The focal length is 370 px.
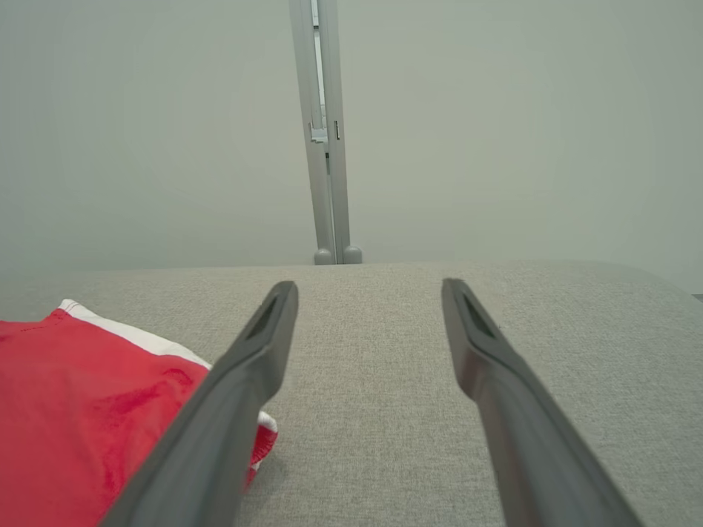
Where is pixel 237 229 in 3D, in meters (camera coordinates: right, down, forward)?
(-0.229, -0.068, 0.739)

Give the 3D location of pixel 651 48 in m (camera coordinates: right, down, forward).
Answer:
(0.510, -0.367, 0.592)

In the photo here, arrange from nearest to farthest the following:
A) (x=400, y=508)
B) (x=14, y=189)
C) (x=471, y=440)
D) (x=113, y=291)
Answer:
1. (x=400, y=508)
2. (x=471, y=440)
3. (x=113, y=291)
4. (x=14, y=189)

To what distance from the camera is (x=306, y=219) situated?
72.9 centimetres

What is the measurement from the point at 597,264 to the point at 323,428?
37.0 cm

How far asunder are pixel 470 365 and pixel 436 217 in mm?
665

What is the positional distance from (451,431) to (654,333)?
214 mm

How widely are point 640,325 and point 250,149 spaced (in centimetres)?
63.0

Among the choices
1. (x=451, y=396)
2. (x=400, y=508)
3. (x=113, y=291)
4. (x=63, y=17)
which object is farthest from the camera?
(x=63, y=17)

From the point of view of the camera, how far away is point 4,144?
664 mm

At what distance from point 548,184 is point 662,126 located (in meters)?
0.222

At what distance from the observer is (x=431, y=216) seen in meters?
0.724

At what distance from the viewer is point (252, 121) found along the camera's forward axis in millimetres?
657

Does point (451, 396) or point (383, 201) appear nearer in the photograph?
point (451, 396)

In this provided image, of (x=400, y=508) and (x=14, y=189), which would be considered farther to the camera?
(x=14, y=189)

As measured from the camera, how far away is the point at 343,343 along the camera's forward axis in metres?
0.300

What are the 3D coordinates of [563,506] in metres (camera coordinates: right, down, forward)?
(0.032, 0.037, 0.054)

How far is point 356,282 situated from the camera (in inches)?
15.58

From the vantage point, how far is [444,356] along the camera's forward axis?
0.281m

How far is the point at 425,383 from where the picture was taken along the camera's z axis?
0.258 m

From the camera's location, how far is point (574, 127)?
65.0cm

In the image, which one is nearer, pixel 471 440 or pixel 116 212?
pixel 471 440
